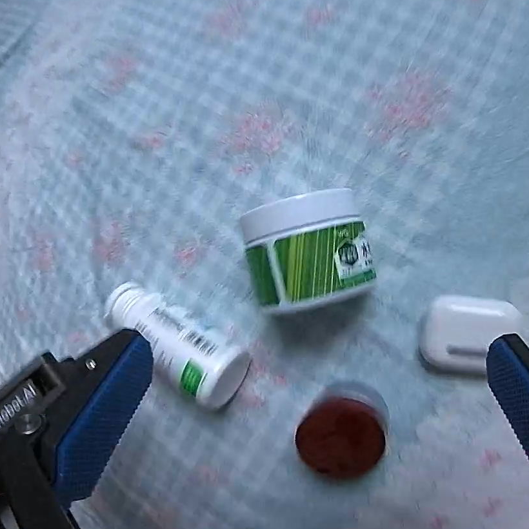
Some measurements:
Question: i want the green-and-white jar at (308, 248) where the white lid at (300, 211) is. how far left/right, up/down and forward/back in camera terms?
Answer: left 0.4 centimetres, then up 2.0 centimetres, then forward 0.3 centimetres

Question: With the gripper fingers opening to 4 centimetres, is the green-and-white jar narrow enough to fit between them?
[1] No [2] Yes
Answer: [1] No

